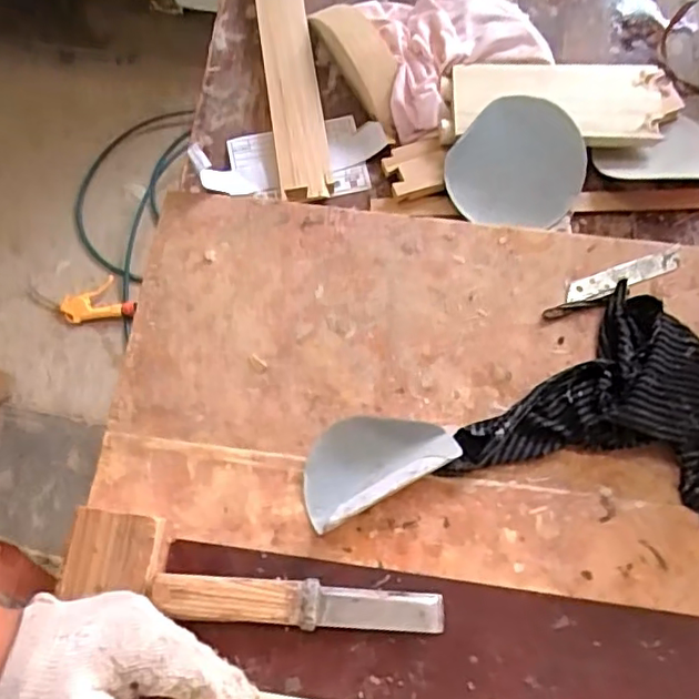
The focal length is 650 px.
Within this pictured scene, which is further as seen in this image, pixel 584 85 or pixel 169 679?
pixel 584 85

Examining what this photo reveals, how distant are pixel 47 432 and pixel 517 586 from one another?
108.0cm

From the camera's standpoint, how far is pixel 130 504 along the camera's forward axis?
1.572 ft

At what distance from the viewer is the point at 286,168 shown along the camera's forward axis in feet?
1.883

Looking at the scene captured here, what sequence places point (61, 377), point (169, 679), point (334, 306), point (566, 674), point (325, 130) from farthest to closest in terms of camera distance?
point (61, 377) > point (325, 130) > point (334, 306) > point (566, 674) > point (169, 679)

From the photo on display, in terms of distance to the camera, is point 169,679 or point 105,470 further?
point 105,470

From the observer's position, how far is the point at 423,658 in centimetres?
44.4

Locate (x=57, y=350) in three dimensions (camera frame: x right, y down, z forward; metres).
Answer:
(-0.601, 0.001, 1.313)

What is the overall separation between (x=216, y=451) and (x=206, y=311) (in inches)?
4.67

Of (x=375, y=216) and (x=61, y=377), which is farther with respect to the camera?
(x=61, y=377)

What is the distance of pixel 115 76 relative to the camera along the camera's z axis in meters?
1.427

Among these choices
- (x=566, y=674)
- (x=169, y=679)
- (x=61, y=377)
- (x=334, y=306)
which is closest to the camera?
(x=169, y=679)

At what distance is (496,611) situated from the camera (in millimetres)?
456

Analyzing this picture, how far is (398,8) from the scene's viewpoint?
2.084 feet

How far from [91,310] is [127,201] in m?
0.243

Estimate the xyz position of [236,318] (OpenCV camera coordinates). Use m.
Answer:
(-0.092, -0.025, 0.525)

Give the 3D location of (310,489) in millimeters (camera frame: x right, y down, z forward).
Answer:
(-29, 103, 480)

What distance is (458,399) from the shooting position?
50.3 centimetres

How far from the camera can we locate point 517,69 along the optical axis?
1.883 ft

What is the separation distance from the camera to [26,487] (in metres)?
1.240

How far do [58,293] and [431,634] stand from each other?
48.03 inches

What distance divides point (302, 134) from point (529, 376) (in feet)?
0.981

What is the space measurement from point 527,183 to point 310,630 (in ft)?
1.313
